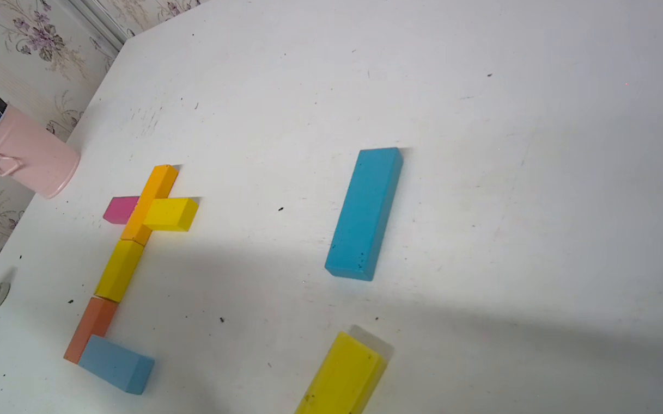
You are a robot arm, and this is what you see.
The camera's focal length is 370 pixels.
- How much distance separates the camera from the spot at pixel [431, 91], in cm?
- The camera is 30.3 centimeters from the spot at pixel [431, 91].
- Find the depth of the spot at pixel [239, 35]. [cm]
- It's about 51.5 centimeters away.
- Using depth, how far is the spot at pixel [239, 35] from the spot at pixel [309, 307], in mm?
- About 405 millimeters.
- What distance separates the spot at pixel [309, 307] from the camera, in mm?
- Depth: 247 millimeters.
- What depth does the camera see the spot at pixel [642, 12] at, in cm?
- I'd estimate 26.1 centimeters.
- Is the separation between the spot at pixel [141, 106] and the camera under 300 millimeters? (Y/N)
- N.
